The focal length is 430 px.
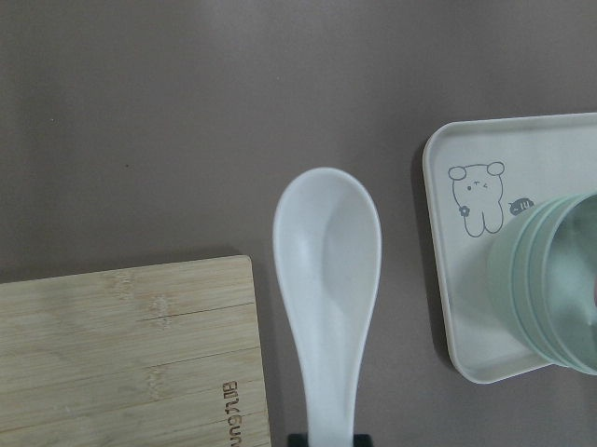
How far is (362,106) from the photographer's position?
0.352m

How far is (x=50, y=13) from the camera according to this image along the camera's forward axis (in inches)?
11.20

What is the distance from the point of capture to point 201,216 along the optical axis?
12.16 inches

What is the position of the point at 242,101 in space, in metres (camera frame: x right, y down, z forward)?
(-0.041, -0.093, 0.322)

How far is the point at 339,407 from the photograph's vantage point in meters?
0.142

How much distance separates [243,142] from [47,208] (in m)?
0.138

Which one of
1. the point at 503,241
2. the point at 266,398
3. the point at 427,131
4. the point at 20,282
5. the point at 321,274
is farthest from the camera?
the point at 427,131

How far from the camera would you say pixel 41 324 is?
26.1 centimetres

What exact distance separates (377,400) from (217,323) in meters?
0.147

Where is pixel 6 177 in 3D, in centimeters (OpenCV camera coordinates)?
(-18.4, -3.1, 27.3)

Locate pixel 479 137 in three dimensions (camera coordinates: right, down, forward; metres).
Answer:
(0.160, -0.079, 0.383)

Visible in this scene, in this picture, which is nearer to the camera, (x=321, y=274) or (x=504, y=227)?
(x=321, y=274)

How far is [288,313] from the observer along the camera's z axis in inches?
6.17

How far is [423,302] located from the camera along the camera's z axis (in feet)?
1.181

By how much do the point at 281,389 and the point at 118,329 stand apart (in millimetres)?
125

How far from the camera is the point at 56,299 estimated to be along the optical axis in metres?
0.264

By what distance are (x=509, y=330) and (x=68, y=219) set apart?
33.0 cm

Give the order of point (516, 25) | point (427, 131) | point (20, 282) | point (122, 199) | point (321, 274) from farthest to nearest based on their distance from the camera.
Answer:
point (516, 25), point (427, 131), point (122, 199), point (20, 282), point (321, 274)

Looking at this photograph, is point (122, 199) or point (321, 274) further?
point (122, 199)

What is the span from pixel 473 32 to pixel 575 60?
12.2cm

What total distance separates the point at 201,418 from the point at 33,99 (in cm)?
23.6

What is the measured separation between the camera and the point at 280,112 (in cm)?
33.0

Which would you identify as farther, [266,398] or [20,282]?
[266,398]
